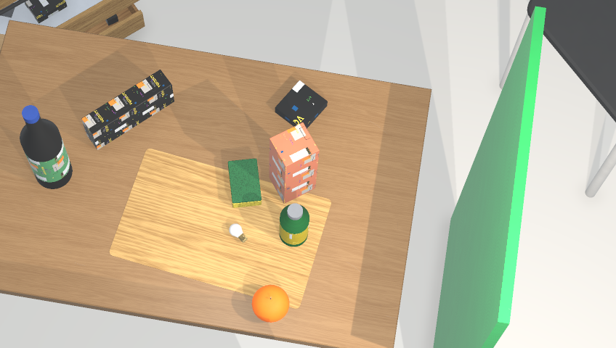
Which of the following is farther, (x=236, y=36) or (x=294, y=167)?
(x=236, y=36)

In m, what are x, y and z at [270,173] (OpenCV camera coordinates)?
(-0.075, -0.001, 2.726)

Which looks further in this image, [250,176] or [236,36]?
[236,36]

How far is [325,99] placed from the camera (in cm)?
280.1

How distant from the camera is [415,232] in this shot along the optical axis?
3570mm

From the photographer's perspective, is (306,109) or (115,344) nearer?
(306,109)

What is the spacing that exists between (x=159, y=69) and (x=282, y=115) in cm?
28.1

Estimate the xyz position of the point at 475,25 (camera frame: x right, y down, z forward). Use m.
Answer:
(0.470, -0.419, 3.797)

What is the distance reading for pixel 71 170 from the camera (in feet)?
8.99

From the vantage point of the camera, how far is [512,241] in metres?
2.31

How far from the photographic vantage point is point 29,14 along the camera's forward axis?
3533mm

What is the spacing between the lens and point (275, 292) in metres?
2.61

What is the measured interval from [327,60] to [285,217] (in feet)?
3.95

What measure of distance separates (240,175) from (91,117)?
1.047 ft

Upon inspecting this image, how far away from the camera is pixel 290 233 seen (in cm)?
263.2

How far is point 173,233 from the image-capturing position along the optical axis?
2712mm

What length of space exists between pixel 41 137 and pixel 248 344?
109.9 cm
